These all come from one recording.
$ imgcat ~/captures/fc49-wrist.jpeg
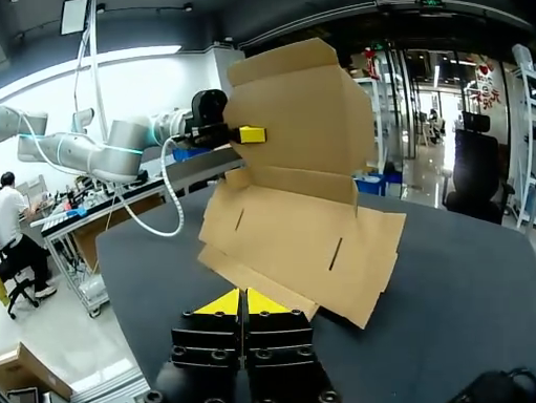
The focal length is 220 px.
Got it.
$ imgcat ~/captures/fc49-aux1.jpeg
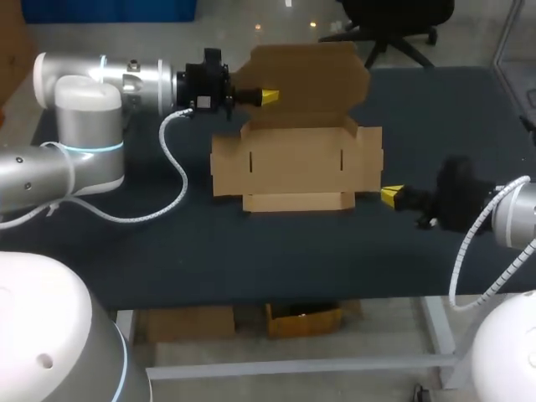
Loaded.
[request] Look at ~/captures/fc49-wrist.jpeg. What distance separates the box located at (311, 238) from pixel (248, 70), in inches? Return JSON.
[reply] {"result_in": 10.5}
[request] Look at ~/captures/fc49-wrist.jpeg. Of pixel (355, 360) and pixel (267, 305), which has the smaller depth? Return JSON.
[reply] {"result": "pixel (267, 305)"}
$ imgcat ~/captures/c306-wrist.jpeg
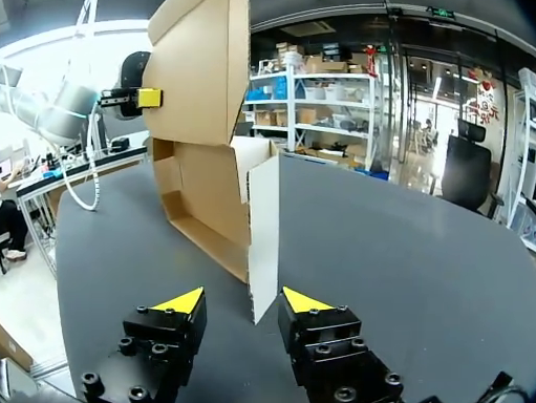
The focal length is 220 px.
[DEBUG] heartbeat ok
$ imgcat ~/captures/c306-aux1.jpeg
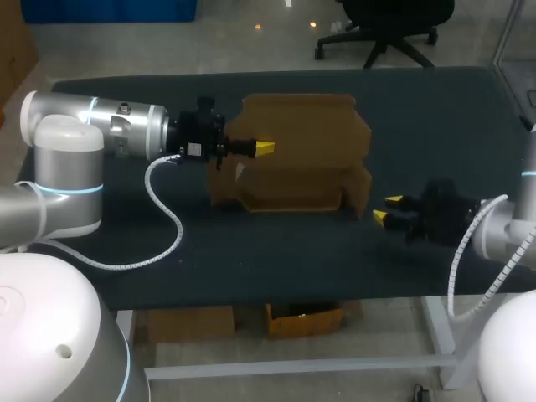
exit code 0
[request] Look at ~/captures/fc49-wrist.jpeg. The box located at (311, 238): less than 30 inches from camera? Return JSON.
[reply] {"result": true}
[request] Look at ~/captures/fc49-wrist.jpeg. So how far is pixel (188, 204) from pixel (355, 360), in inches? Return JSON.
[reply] {"result_in": 27.9}
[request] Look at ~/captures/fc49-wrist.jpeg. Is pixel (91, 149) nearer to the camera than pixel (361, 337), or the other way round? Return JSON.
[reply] {"result": "pixel (361, 337)"}
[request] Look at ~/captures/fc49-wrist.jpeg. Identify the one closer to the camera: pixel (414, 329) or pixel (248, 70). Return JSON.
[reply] {"result": "pixel (414, 329)"}
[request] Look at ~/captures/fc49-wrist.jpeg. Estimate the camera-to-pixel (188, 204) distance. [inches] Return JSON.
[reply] {"result_in": 29.7}
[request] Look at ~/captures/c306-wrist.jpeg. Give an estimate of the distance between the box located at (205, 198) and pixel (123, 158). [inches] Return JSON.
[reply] {"result_in": 49.7}
